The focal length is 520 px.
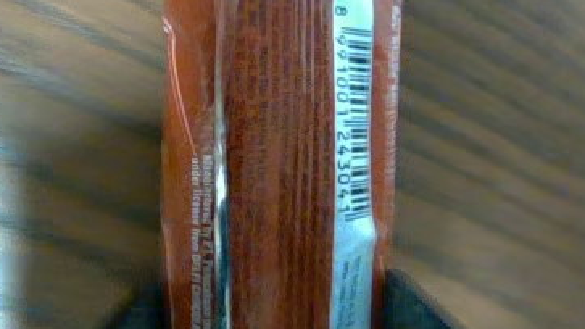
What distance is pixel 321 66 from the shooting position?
0.08 meters

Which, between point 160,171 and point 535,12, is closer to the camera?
point 160,171

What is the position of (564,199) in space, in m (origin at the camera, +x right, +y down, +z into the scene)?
(0.068, 0.008, 0.136)

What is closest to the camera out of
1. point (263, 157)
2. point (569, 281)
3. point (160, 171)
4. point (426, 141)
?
point (263, 157)

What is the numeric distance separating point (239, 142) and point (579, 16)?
0.10m

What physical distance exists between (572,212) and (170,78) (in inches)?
4.32

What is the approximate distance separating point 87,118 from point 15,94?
0.043 feet

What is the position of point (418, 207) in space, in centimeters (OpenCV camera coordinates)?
(2.8, 0.9, 12.1)

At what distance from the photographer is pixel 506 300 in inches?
5.25

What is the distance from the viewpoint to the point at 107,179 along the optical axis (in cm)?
9.5

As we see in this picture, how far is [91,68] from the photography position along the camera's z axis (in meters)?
0.09

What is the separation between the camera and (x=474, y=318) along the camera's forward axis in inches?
5.14

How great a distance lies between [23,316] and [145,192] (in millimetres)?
31

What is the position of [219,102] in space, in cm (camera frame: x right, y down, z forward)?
(-1.1, -0.9, 7.6)

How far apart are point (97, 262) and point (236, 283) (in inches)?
1.31

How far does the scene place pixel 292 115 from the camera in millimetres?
78

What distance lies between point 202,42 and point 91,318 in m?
0.06

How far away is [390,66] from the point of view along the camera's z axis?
0.09 m

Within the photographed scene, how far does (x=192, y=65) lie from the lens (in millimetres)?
77

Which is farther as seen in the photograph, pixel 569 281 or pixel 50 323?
pixel 569 281

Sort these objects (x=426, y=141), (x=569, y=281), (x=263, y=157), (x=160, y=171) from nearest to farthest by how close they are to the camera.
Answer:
(x=263, y=157) → (x=160, y=171) → (x=426, y=141) → (x=569, y=281)

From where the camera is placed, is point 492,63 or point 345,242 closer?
point 345,242

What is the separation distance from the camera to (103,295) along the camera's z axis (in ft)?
0.32
